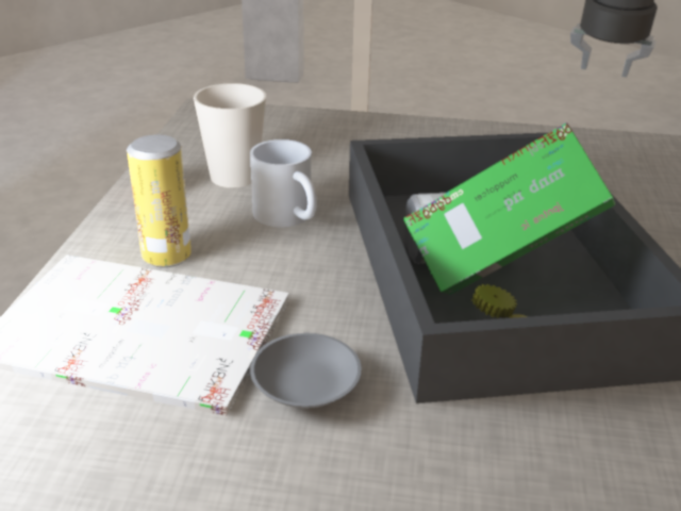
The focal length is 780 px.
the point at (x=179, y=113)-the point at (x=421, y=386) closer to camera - the point at (x=421, y=386)
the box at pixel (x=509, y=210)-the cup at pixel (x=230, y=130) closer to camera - the box
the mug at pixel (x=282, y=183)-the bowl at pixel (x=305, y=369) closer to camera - the bowl
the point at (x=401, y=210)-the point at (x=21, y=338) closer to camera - the point at (x=21, y=338)
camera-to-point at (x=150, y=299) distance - 77 centimetres
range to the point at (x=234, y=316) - 75 centimetres
